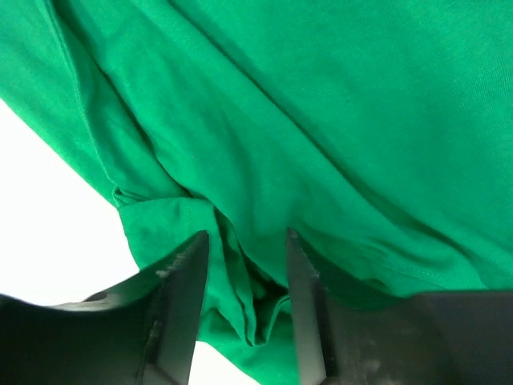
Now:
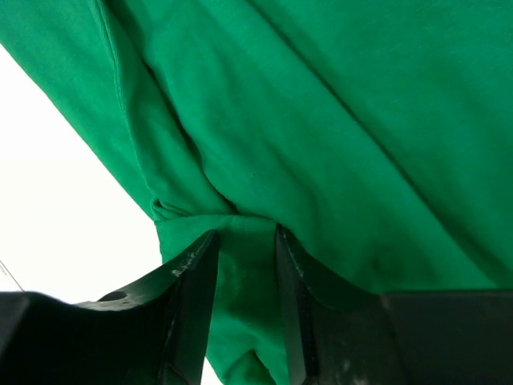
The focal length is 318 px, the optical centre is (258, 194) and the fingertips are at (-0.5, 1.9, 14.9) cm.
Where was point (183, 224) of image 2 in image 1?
[140, 207]
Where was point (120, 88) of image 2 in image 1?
[79, 94]
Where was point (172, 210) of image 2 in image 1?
[131, 196]
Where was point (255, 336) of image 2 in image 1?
[216, 297]
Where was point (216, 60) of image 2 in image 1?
[164, 65]
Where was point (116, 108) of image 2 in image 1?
[77, 111]
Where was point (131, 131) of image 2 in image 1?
[91, 130]
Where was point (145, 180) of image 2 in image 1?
[106, 172]
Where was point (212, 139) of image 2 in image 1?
[163, 128]
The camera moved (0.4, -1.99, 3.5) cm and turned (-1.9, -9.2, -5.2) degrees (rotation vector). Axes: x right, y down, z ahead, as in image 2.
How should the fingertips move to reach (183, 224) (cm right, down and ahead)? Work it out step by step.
Match in image 1: (140, 207)
Lens distortion: small
With the camera's turn undone = (140, 207) rotated by (1.9, 9.2, 5.2) degrees = (195, 188)
Shift in y = 188 − 224 = -36 px
Pixels from centre = 188 − 194 = -6 px
Depth = (focal length × move down − pixels from centre × move ahead) / shift = (318 × (-1.99) − (-6) × 3.5) / (-36) = (-632.82 − (-21)) / (-36) = -611.82 / (-36) = 17.0 cm
Right of the camera = (x − centre x) × depth / focal length = (183 − 258) × 17.0 / 318 = -4.0 cm
Down from the camera = (y − centre y) × depth / focal length = (224 − 194) × 17.0 / 318 = 1.6 cm
Offset = (right, down, depth) − fingertips = (-4.0, 1.6, 17.0) − (-0.5, 1.9, 14.9) = (-3.5, -0.3, 2.1) cm
Between the fingers? no
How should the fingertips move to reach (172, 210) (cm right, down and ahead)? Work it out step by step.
Match in image 1: (131, 196)
Lens distortion: small
With the camera's turn undone = (131, 196) rotated by (1.9, 9.2, 5.2) degrees = (188, 177)
Shift in y = 177 − 210 = -33 px
Pixels from centre = 177 − 194 = -17 px
Depth = (focal length × move down − pixels from centre × move ahead) / shift = (318 × (-1.99) − (-17) × 3.5) / (-33) = (-632.82 − (-59.5)) / (-33) = -573.32 / (-33) = 17.4 cm
Right of the camera = (x − centre x) × depth / focal length = (172 − 258) × 17.4 / 318 = -4.7 cm
Down from the camera = (y − centre y) × depth / focal length = (210 − 194) × 17.4 / 318 = 0.9 cm
Offset = (right, down, depth) − fingertips = (-4.7, 0.9, 17.4) − (-0.5, 1.9, 14.9) = (-4.2, -1.0, 2.5) cm
Between the fingers? no
